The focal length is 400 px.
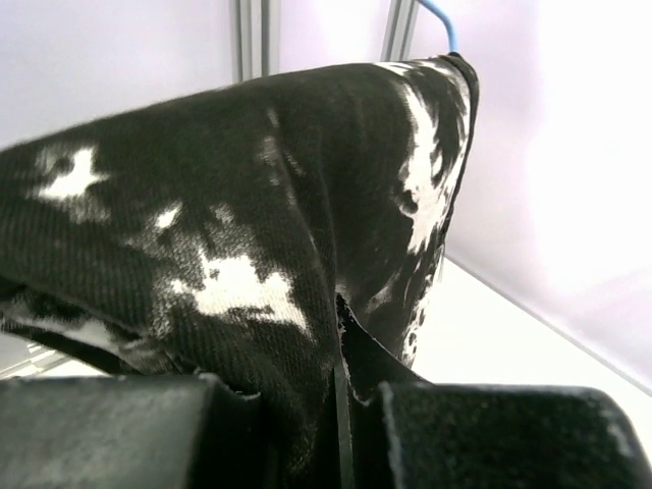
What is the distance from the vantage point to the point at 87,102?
38.9 cm

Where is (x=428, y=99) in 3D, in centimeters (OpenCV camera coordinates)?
(4.5, -6.6, 17.6)

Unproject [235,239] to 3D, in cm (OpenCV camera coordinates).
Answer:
(-1.9, -0.2, 8.4)

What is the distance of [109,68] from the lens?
0.385 metres

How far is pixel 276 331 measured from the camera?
0.081 m

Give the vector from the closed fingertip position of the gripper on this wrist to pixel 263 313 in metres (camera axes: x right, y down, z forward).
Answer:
(-0.009, -0.007, -0.068)

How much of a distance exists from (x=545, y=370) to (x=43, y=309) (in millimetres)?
584

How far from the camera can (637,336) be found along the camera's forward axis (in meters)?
0.527

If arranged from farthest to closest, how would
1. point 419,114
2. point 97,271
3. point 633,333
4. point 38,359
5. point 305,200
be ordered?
point 633,333
point 38,359
point 419,114
point 305,200
point 97,271

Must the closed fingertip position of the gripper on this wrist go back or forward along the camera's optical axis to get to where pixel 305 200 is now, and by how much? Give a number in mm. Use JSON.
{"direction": "back", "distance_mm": 41}

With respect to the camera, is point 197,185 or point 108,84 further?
point 108,84

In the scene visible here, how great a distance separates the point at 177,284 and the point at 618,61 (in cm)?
55.7

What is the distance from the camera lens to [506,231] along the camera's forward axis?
2.029ft

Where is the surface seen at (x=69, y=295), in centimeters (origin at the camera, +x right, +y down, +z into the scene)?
(-4.5, 0.8, 7.0)

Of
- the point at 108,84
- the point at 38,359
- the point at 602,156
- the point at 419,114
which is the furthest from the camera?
the point at 602,156

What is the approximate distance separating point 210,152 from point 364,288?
0.318 feet

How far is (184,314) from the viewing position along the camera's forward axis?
7.3cm

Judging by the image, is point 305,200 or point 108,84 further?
point 108,84

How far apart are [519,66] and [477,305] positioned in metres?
0.339

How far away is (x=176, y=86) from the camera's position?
1.420 ft

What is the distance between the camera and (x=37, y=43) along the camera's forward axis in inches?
13.46

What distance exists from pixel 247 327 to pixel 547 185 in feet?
1.903

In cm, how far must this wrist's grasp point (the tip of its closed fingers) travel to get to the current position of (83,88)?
37.0

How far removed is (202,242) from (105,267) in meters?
0.018

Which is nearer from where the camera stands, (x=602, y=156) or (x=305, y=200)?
(x=305, y=200)

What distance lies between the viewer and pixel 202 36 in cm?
41.9

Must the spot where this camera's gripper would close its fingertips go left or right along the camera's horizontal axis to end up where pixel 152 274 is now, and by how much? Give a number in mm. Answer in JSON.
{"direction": "left", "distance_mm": 28}
